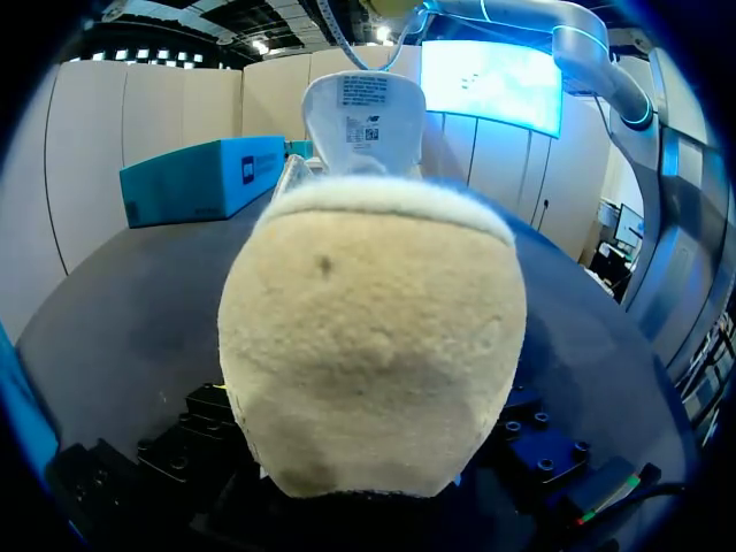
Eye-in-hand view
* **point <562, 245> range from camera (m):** 2.006
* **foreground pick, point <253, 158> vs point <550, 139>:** point <253, 158>
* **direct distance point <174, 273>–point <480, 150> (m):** 2.276
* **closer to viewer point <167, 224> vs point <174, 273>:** point <174, 273>
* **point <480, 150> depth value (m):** 1.749
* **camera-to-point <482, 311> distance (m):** 0.045
